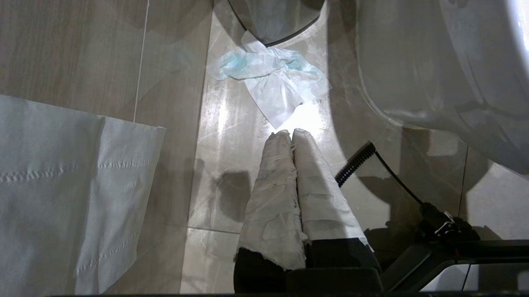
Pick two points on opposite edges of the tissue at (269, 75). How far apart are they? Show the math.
Real span: about 13.9 cm
Opposite edges: (252, 97), (291, 50)
Span in pixels = sqrt((291 - 252)^2 + (97 - 50)^2) = 61 px
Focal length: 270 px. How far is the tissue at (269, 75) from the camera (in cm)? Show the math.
Depth = focal length * real span / span in pixels = 270 * 13.9 / 61 = 61.5 cm
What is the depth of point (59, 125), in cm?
10.0
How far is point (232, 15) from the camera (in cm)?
60.9
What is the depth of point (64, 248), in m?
0.11
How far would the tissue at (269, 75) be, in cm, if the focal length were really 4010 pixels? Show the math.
Depth = focal length * real span / span in pixels = 4010 * 13.9 / 61 = 913.8 cm
